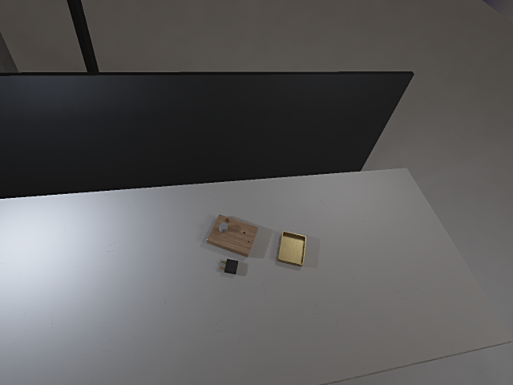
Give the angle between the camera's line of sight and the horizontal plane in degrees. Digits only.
51
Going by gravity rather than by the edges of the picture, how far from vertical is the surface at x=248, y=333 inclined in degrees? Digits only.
90
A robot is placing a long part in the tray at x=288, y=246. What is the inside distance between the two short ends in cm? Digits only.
11.0
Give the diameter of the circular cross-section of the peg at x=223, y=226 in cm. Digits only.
2.8
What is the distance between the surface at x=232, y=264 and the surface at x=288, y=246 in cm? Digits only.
21.2
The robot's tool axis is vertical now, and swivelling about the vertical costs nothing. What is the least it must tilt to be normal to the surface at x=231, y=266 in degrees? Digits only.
1
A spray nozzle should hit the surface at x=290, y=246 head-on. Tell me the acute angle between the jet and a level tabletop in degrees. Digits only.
90
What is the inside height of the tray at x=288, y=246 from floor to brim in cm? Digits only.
1.4
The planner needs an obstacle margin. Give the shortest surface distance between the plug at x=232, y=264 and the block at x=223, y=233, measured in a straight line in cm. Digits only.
2.9
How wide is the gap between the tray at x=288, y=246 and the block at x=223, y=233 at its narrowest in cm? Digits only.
8.7
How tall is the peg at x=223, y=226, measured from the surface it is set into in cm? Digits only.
1.9
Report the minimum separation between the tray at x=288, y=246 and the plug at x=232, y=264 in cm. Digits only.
13.4
